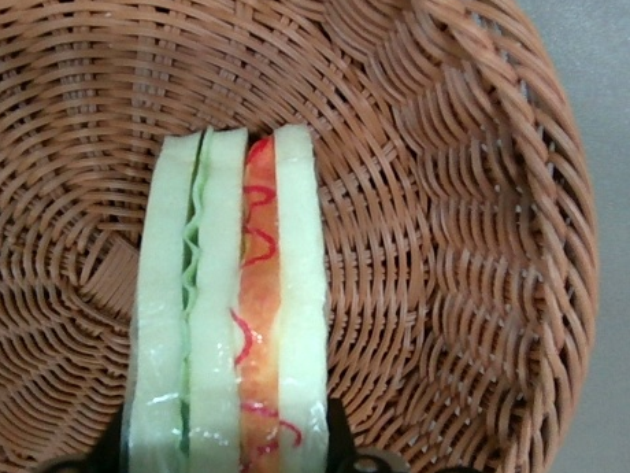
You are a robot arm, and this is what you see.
- distance from camera to the sandwich at (230, 329)?
- Around 0.134 m.
- Is the spot at (73, 148) nearer than 0.14 m to the camera or not? (yes/no)
- no
- Less than 0.1 m between the lens and the spot at (437, 409)? (yes/no)
- no
- I'm trying to figure out how much farther back the spot at (182, 232) is than the spot at (354, 462). Any idea?
- by 0.029 m
- Please verify whether the lens is less than 0.24 m from the spot at (377, 159). (yes/no)
- yes
- how far behind the spot at (230, 324), depth-wise, is the spot at (386, 433)?
- Roughly 0.069 m.
